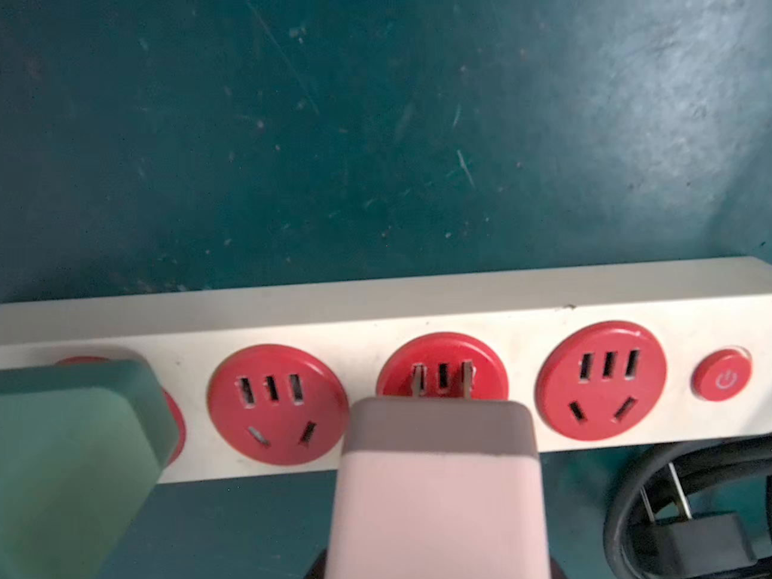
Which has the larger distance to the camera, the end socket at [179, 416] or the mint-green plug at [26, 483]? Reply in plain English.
Comparing the mint-green plug at [26, 483] and the end socket at [179, 416], the more distant object is the end socket.
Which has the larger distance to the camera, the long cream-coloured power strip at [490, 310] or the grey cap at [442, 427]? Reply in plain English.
Comparing the grey cap at [442, 427] and the long cream-coloured power strip at [490, 310], the more distant object is the long cream-coloured power strip.
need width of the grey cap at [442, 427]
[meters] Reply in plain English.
For the grey cap at [442, 427], the width is 0.011 m.
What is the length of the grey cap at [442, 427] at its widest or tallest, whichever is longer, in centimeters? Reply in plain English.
Physically, the grey cap at [442, 427] is about 3.8 cm in length.
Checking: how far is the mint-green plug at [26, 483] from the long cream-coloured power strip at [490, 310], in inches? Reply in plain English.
The direct distance between the mint-green plug at [26, 483] and the long cream-coloured power strip at [490, 310] works out to 3.7 in.
